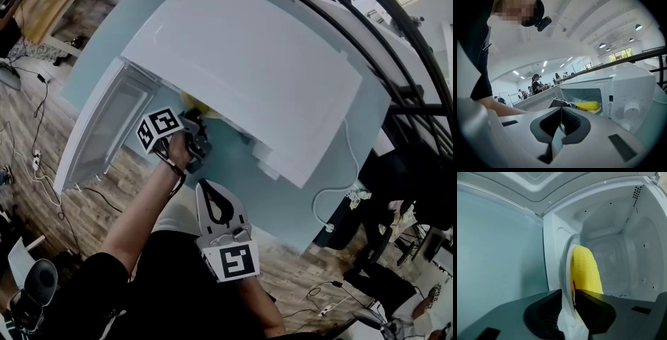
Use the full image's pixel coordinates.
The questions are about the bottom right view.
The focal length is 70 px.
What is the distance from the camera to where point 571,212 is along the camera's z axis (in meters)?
0.120

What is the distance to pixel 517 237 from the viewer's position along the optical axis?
0.327 ft

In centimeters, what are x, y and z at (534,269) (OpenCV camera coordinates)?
(-5.2, 2.5, 11.7)

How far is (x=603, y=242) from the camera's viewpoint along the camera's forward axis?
0.257 metres

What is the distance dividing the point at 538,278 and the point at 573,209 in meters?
0.149

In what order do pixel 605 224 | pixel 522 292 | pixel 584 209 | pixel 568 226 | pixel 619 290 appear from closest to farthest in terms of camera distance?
pixel 522 292
pixel 584 209
pixel 568 226
pixel 605 224
pixel 619 290

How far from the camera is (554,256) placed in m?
0.109

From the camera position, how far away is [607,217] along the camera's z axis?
5.74 inches

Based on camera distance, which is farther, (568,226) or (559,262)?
(568,226)

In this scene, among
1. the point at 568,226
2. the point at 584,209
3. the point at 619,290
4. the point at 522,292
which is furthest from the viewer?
the point at 619,290

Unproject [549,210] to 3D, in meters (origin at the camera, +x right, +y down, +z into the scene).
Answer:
(-0.027, -0.087, 0.114)

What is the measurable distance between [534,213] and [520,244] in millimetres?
69

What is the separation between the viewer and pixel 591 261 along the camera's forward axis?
104mm

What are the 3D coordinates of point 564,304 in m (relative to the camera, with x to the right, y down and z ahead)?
(0.003, 0.090, 0.107)

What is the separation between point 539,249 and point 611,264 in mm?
281

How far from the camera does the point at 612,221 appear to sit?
15.7 cm

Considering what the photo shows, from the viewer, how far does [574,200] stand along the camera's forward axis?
9.1 centimetres

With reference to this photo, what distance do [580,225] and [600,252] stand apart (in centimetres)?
16.2

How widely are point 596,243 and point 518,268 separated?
296mm

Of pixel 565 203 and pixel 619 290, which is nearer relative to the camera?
pixel 565 203

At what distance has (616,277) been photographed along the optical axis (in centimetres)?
22.1

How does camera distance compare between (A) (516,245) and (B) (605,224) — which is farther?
(B) (605,224)

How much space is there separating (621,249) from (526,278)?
33.3 cm
